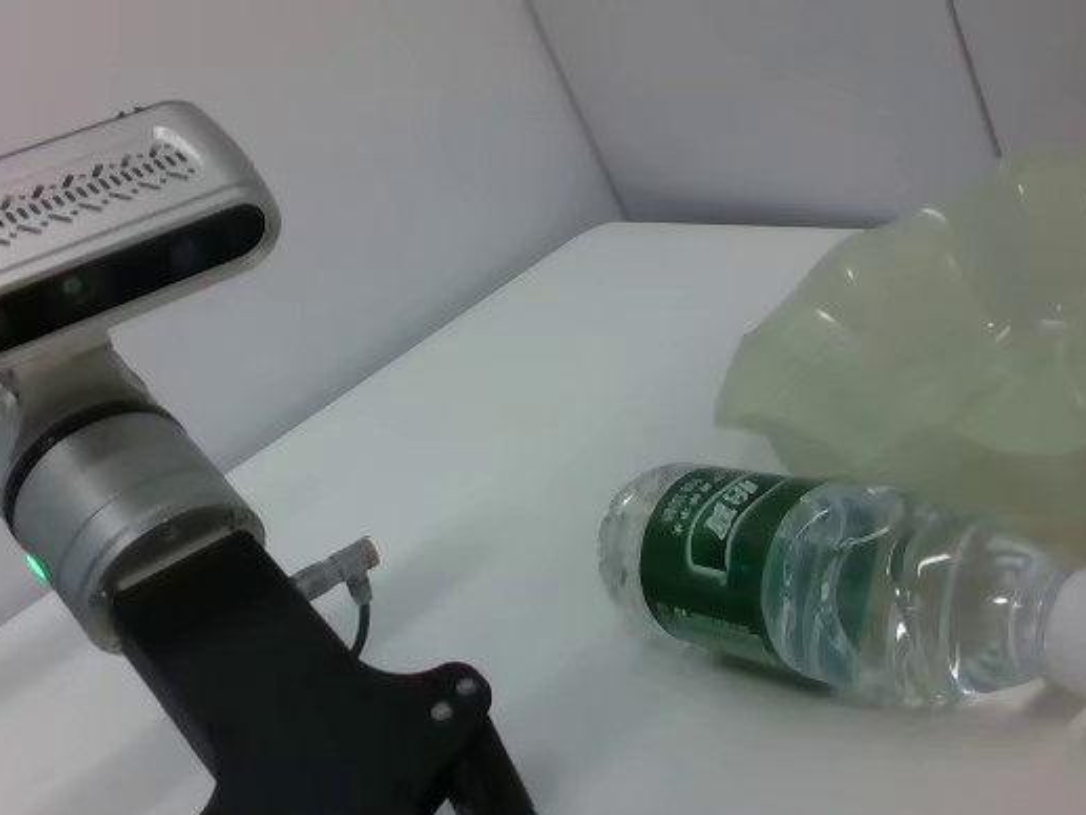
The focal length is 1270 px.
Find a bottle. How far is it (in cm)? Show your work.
Pixel: (900, 599)
Edges: (850, 696), (916, 499)
Apparent span = √((916 - 850)² + (696 - 499)²) = 208 px
True span ≈ 5.7 cm
Distance from the camera = focal length × true span / apparent span = 1270 × 5.7 / 208 = 34.8 cm
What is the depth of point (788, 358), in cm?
48.6
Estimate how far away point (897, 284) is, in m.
0.51
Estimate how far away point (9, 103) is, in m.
0.78
